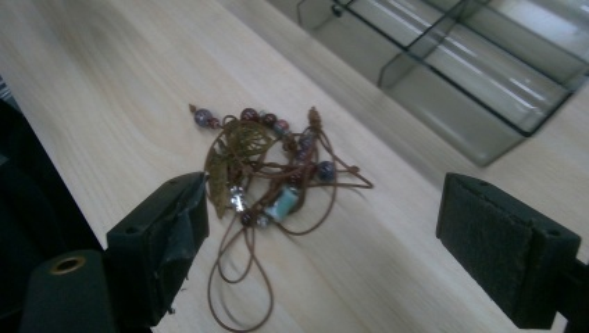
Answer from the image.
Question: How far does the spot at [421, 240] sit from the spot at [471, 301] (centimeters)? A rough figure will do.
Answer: 3 cm

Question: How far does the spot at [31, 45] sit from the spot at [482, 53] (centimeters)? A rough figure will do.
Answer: 29 cm

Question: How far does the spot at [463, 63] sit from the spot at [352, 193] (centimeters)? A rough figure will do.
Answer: 9 cm

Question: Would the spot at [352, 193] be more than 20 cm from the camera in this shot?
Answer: no

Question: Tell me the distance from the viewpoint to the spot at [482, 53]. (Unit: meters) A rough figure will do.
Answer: 0.16 m

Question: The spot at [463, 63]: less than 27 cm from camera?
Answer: yes

